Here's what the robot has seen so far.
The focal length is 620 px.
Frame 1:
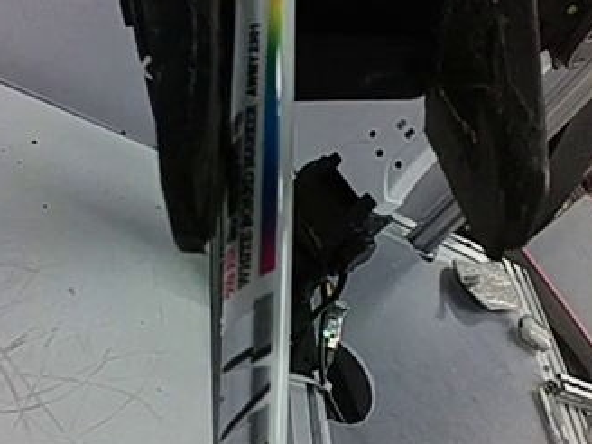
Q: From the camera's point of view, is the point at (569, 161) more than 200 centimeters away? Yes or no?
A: no
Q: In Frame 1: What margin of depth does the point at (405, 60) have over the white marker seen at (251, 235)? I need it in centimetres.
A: roughly 5.5 centimeters
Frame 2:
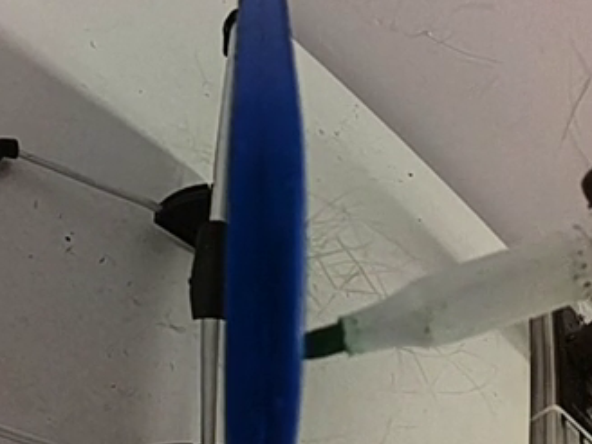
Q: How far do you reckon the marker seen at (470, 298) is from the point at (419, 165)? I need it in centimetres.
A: roughly 65.2 centimeters
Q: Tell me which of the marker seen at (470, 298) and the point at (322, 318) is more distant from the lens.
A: the point at (322, 318)
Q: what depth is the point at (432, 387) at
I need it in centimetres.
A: roughly 41.8 centimeters
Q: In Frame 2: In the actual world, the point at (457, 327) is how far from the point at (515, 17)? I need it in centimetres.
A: roughly 68.4 centimeters
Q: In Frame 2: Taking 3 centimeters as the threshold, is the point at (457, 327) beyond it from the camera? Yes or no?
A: yes
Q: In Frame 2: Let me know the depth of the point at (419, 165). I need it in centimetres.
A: roughly 69.9 centimeters
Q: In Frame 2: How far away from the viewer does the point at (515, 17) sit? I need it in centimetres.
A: roughly 65.5 centimeters
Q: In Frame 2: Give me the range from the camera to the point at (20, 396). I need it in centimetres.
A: roughly 22.2 centimeters
